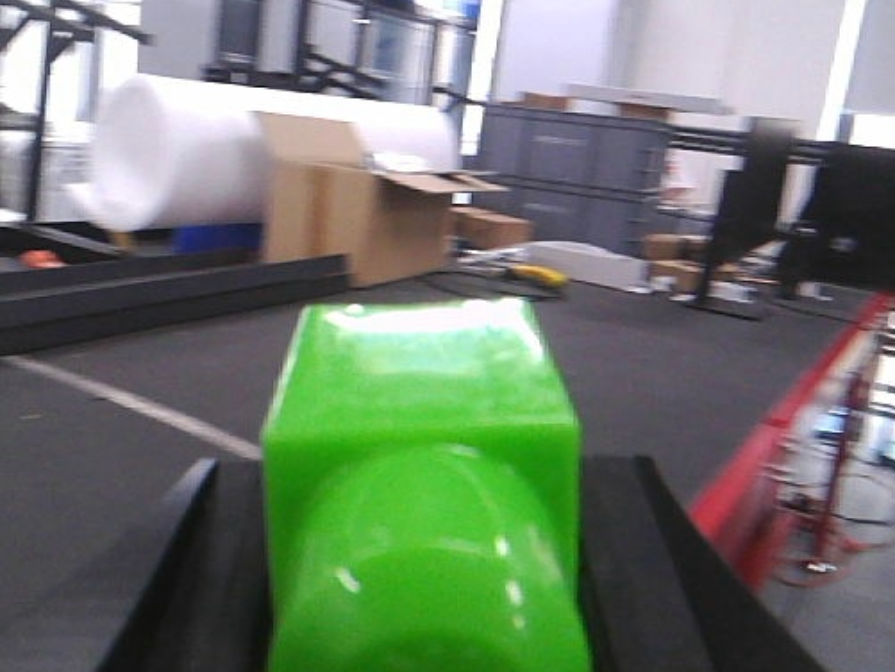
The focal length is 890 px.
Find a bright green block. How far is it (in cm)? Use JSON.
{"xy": [422, 429], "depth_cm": 9.6}
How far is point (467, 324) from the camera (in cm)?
11.6
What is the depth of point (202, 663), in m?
0.091
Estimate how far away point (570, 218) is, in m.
2.599
